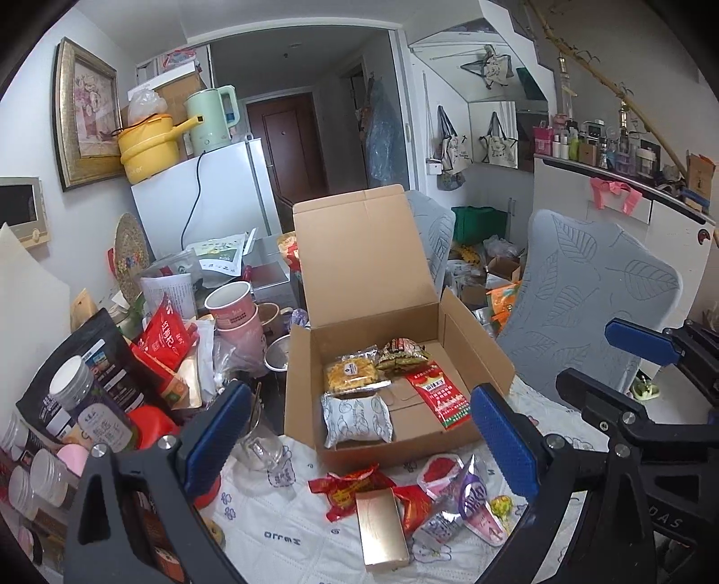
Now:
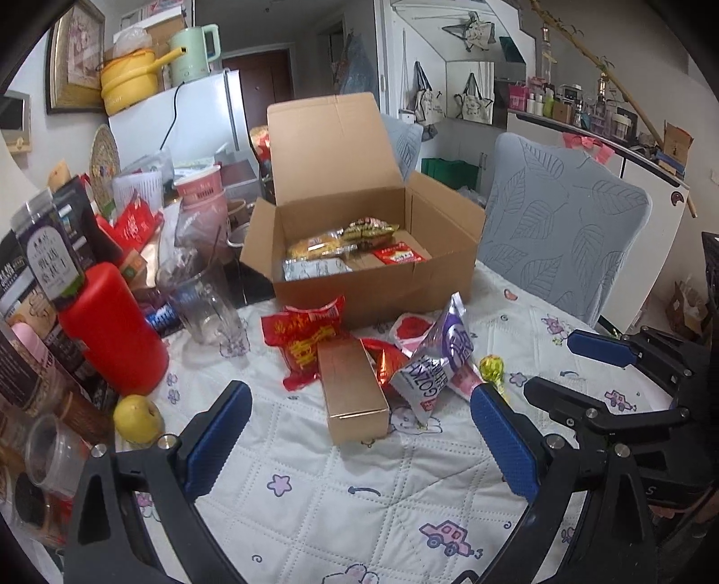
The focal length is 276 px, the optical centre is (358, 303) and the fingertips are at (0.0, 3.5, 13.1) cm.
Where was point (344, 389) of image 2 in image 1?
[376, 539]
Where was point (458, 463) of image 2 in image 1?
out of view
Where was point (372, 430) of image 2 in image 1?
[396, 564]
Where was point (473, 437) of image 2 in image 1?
[475, 564]
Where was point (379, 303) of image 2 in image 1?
[411, 453]
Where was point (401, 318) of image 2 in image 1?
[430, 462]
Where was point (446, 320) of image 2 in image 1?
[465, 478]
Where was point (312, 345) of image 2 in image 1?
[351, 493]
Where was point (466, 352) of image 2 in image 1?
[478, 504]
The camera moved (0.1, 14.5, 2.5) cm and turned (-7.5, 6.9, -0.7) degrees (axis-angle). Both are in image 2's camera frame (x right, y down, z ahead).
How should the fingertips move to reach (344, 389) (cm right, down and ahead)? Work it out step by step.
Same point in image 1: (376, 539)
Lens distortion: too large to triangulate
Depth ≈ 20.8 cm
Right of the camera ≈ -1.1 cm
Down from the camera ≈ 6.7 cm
Offset = (right, down, depth) − fingertips = (-1.1, 6.7, 20.8) − (0.0, 3.5, 13.1) = (-1.1, 3.2, 7.7) cm
Is that point where the fingertips would close? no
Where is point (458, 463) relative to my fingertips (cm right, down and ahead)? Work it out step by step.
Same point in image 1: out of view, so can't triangulate
Depth ≈ 18.1 cm
Right of the camera ≈ 7.9 cm
Down from the camera ≈ 12.6 cm
Offset = (right, down, depth) − fingertips = (7.9, 12.6, 18.1) − (0.0, 3.5, 13.1) = (7.9, 9.1, 5.0) cm
Is that point where the fingertips would close? no
